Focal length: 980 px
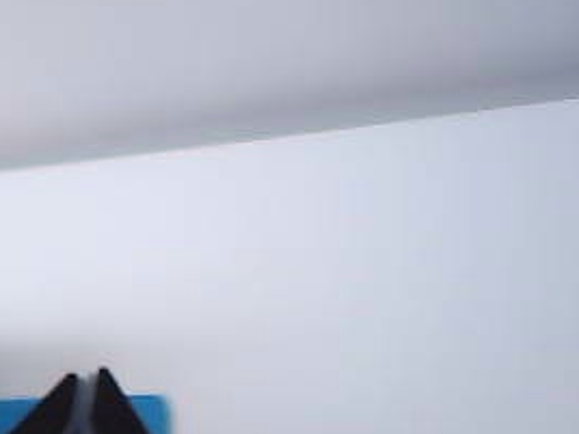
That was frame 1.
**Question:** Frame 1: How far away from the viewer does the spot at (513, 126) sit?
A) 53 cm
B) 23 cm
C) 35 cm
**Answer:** A

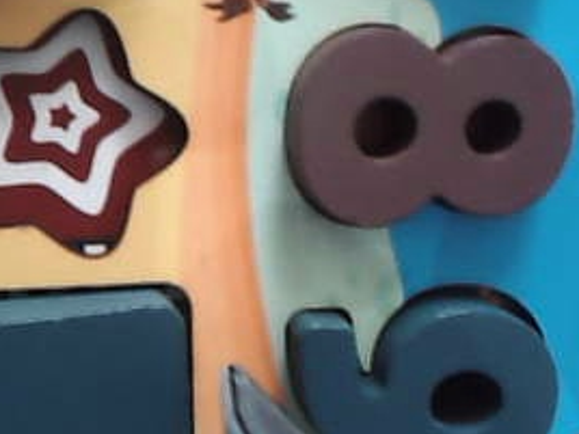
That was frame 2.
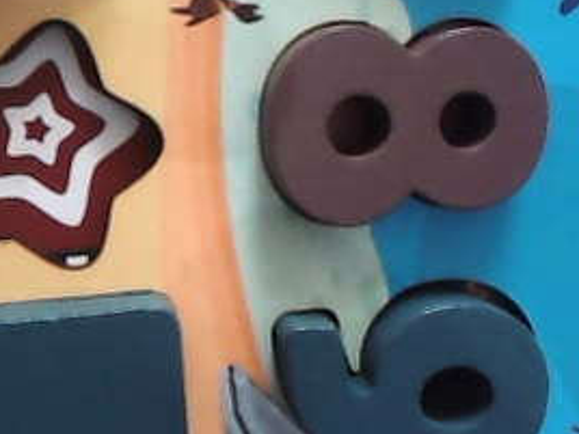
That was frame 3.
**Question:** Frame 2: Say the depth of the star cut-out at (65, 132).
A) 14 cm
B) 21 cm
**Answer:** A

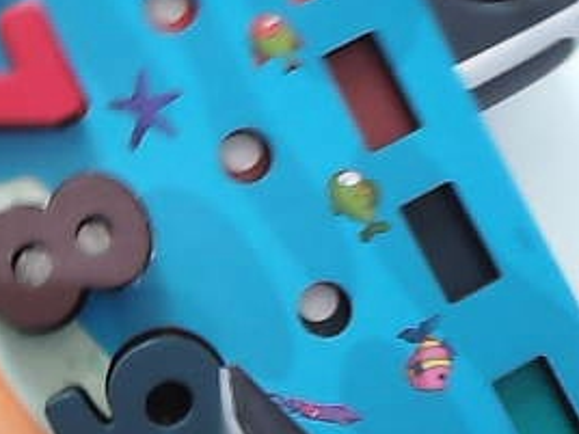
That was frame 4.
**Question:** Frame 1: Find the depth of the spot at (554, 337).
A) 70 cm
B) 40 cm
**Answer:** B

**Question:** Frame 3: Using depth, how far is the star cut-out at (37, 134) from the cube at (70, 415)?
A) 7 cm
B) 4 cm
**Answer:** B

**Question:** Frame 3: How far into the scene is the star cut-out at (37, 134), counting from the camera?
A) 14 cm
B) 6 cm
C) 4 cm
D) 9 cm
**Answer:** A

